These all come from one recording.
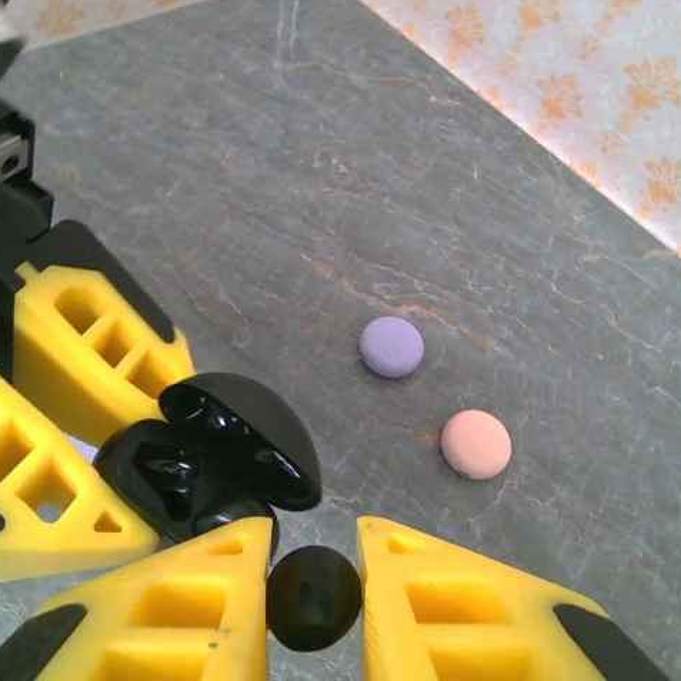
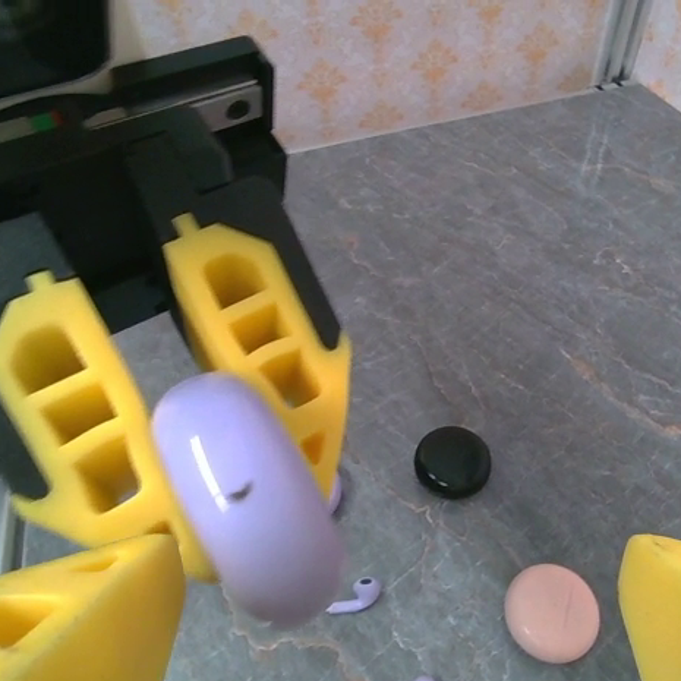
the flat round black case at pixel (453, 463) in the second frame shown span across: 4.9 cm
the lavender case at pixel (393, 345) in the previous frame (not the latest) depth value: 42.1 cm
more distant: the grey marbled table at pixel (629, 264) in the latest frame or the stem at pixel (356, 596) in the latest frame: the grey marbled table
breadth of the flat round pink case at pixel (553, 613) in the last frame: 5.0 cm
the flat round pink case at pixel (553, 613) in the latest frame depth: 29.8 cm
